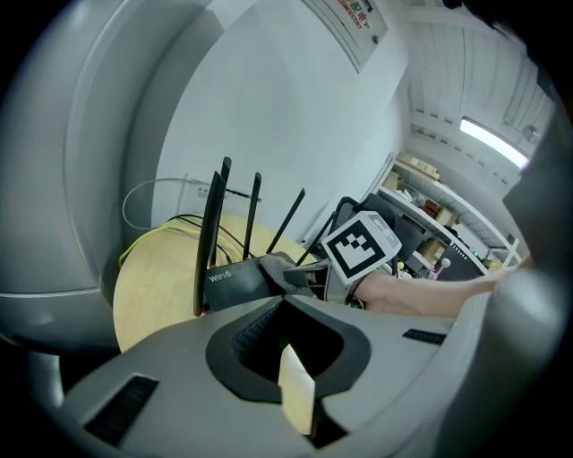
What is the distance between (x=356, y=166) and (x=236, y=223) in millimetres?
912

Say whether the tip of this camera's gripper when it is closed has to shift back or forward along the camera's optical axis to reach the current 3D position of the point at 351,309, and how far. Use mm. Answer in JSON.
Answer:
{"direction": "back", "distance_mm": 37}

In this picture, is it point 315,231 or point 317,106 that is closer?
point 317,106

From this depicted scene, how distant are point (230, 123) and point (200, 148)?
0.121 m

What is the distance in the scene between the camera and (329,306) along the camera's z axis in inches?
3.22

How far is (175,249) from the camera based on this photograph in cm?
24.7

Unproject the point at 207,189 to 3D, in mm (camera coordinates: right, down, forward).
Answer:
(-272, -132, 426)

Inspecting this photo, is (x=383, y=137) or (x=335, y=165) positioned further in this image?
(x=383, y=137)

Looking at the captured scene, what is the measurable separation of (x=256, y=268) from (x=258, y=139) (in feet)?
1.411

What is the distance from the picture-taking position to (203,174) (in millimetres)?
398

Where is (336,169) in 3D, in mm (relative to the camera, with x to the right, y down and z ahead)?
(312, -352, 762)

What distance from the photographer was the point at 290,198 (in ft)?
2.279

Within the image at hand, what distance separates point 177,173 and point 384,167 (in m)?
2.284

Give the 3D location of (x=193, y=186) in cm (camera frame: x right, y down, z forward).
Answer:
(-30.8, -13.7, 39.7)

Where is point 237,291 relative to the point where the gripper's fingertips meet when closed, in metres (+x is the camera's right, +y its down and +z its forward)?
(-0.088, 0.056, 0.100)

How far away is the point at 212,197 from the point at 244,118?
418mm

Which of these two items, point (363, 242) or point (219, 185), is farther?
point (363, 242)

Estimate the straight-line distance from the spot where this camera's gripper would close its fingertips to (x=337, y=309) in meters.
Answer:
0.042

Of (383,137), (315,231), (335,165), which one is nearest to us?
(335,165)

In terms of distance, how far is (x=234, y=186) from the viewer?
1.601ft

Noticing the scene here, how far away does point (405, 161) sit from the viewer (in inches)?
54.55

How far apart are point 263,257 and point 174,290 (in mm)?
202

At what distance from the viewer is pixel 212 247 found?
20.9cm

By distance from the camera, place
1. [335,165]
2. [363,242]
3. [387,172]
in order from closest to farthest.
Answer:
[363,242] → [335,165] → [387,172]

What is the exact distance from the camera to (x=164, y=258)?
21.5cm

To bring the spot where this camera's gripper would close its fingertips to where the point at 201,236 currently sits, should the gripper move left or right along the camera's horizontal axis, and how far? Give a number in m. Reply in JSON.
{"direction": "left", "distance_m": 0.087}

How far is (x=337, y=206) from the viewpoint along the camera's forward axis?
0.888 m
